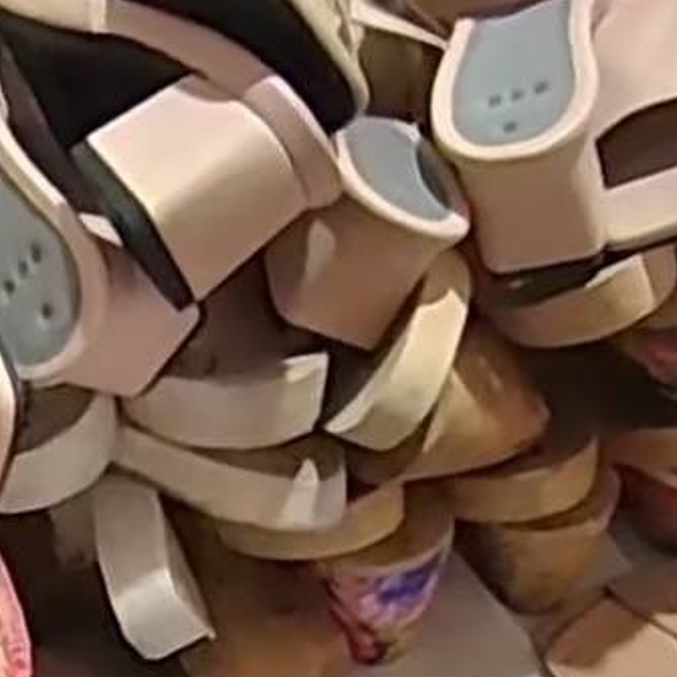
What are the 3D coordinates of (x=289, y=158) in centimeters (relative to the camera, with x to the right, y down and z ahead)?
(-1.5, -5.4, 45.8)

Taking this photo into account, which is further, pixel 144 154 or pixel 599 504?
pixel 599 504

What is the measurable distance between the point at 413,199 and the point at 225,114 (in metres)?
0.10

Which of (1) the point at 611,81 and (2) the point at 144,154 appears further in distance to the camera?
(1) the point at 611,81

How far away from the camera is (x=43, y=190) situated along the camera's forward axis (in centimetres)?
48.1

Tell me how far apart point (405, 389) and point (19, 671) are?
0.16 meters

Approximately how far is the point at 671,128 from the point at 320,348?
16.9cm

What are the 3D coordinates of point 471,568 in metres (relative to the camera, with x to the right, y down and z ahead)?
(0.063, 0.110, 0.730)

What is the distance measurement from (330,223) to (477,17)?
151 millimetres

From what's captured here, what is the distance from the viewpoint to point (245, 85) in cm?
45.8

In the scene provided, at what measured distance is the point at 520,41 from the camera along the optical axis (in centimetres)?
57.7

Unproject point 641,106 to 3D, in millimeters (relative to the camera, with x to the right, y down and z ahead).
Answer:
(113, -87, 589)

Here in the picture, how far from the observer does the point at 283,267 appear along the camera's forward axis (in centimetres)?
53.8

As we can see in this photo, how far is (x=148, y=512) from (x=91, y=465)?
1.31 inches

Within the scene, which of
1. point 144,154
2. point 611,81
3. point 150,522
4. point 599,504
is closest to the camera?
point 144,154

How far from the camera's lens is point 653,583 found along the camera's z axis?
0.73m

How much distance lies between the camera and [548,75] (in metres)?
0.55

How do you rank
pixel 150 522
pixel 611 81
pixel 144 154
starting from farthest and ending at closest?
1. pixel 611 81
2. pixel 150 522
3. pixel 144 154

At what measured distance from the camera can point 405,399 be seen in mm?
522

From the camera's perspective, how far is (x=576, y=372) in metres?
0.66

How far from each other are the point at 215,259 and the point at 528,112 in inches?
5.49

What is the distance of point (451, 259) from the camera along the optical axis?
0.56 metres

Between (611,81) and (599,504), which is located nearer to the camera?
(611,81)
